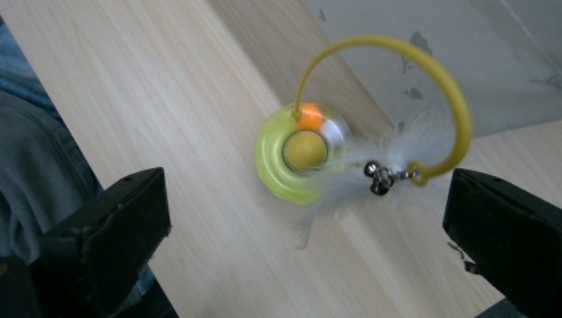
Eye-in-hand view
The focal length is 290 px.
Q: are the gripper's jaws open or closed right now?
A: open, spread wide apart
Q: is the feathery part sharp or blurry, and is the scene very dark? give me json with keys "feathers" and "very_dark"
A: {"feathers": "blurry", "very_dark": false}
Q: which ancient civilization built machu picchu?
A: the inca
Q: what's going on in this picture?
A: a gripper is held over a light wood surface with a round green toy on it that has a yellow curved stem, white feathers and small metal bells.
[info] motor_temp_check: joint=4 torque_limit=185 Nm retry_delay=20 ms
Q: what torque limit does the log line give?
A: the torque limit is 185 Nm.
Q: Jaw opening for the yellow ball at (305, 149)?
A: 3.4 cm
Q: What's the range from the camera to the yellow ball at (305, 149)?
A: 23.1 cm
